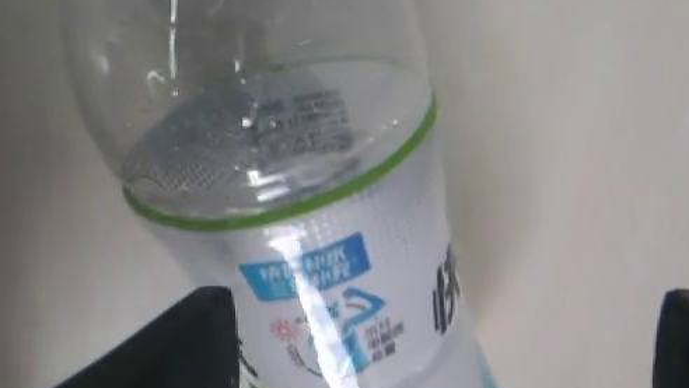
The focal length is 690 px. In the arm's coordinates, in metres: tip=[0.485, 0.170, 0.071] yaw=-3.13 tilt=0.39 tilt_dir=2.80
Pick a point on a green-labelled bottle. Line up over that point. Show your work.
Green-labelled bottle: pixel (336, 258)
Where the gripper would land: (404, 251)
Gap right in the image ≈ -0.015 m
Gap up in the image ≈ 0.004 m
Image right, in the arm's axes = (cos(yaw), sin(yaw)) = (cos(-3.13), sin(-3.13)) = (-1.000, -0.012)
Image up, in the arm's axes = (-sin(yaw), cos(yaw)) = (0.012, -1.000)
Move = gap right * image right + gap up * image up = -0.015 * (-1.000, -0.012) + 0.004 * (0.012, -1.000) = (0.015, -0.004) m
New position = tip + move = (0.485, 0.170) + (0.015, -0.004) = (0.500, 0.166) m
Distance to move = sqrt(0.015^2 + (-0.004)^2) = 0.016 m
Already lined up (within 0.02 m)? 0.016 < 0.02, so yes
